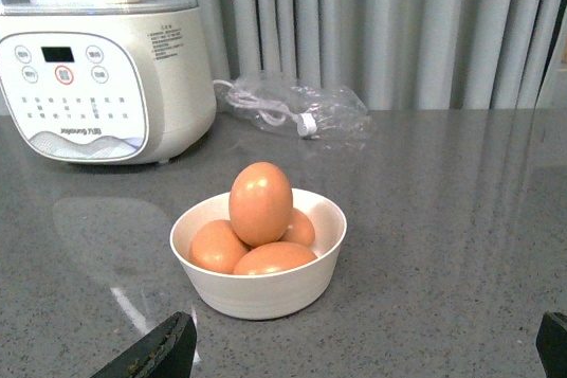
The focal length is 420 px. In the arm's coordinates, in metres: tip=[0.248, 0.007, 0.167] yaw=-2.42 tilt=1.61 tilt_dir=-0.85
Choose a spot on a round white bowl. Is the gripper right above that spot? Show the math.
Round white bowl: pixel (271, 295)
Spot straight below the gripper: below the image
Offset right in the image ≈ -0.042 m
Offset up in the image ≈ 0.125 m
Image right, in the arm's axes = (cos(yaw), sin(yaw)) = (cos(-2.42), sin(-2.42)) = (-0.751, -0.661)
Image up, in the arm's axes = (-sin(yaw), cos(yaw)) = (0.661, -0.751)
Move = offset right × image right + offset up × image up = -0.042 × (-0.751, -0.661) + 0.125 × (0.661, -0.751) = (0.114, -0.066) m
Target = tip + move = (0.248, 0.007) + (0.114, -0.066) = (0.362, -0.059) m
Length of the move = √(0.114² + (-0.066)²) = 0.132 m
Lined up (within 0.02 m)? 0.132 ≥ 0.02, so no
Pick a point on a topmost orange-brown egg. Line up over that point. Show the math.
Topmost orange-brown egg: pixel (261, 193)
Spot straight below the gripper: below the image
Offset right in the image ≈ -0.048 m
Offset up in the image ≈ 0.166 m
Image right, in the arm's axes = (cos(yaw), sin(yaw)) = (cos(-2.42), sin(-2.42)) = (-0.751, -0.661)
Image up, in the arm's axes = (-sin(yaw), cos(yaw)) = (0.661, -0.751)
Move = offset right × image right + offset up × image up = -0.048 × (-0.751, -0.661) + 0.166 × (0.661, -0.751) = (0.146, -0.093) m
Target = tip + move = (0.248, 0.007) + (0.146, -0.093) = (0.394, -0.086) m
Length of the move = √(0.146² + (-0.093)²) = 0.173 m
Lined up already (within 0.02 m)? 0.173 ≥ 0.02, so no
